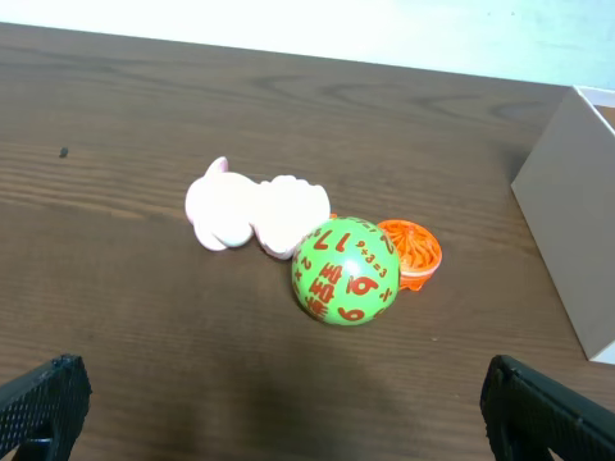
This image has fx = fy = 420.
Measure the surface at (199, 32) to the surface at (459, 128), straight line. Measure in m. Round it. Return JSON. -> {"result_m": 0.36}
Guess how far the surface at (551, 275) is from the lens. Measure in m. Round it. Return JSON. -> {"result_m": 0.33}
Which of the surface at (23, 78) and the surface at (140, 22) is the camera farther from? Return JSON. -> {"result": "surface at (140, 22)"}
